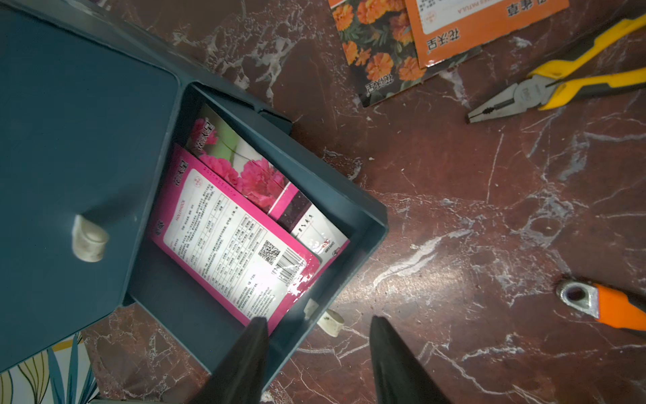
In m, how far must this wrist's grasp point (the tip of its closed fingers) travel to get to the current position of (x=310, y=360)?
0.27

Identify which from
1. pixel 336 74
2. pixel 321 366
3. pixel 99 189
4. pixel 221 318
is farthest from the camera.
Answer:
pixel 321 366

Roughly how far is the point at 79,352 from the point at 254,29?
80.4cm

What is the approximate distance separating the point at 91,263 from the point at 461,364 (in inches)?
13.46

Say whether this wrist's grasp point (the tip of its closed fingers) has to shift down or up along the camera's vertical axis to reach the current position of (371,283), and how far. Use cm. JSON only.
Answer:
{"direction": "down", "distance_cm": 4.2}

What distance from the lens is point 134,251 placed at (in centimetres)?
17.2

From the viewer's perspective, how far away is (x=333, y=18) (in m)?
0.25

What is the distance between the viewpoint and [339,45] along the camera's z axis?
24.8 centimetres

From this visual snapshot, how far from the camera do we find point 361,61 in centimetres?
23.8

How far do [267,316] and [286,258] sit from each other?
6.5 cm

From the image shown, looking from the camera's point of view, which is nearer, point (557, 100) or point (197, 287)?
point (557, 100)

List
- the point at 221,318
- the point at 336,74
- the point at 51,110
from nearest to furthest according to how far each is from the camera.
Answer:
the point at 51,110 → the point at 221,318 → the point at 336,74

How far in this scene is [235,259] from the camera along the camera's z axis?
0.22 meters

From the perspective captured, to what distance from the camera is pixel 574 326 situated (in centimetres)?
20.7

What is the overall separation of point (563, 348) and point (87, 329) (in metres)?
0.83

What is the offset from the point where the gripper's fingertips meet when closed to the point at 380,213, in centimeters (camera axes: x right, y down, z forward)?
(4.0, -4.2, 5.1)

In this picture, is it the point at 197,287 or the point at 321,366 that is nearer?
the point at 197,287

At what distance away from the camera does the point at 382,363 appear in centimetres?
8.0

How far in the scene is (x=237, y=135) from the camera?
8.00 inches

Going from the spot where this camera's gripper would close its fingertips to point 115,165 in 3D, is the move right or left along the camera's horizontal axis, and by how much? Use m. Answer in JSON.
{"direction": "left", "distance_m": 0.115}

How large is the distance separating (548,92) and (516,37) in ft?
0.18

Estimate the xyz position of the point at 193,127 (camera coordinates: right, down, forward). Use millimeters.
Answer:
(-116, -63, 213)

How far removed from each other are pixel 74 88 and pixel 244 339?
121mm

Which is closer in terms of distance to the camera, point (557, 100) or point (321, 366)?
point (557, 100)

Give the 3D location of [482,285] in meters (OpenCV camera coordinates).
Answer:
(0.167, 0.082, 0.229)

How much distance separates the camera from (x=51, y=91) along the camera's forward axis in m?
0.09

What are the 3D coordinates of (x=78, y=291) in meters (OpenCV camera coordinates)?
(-0.156, 0.057, 0.148)
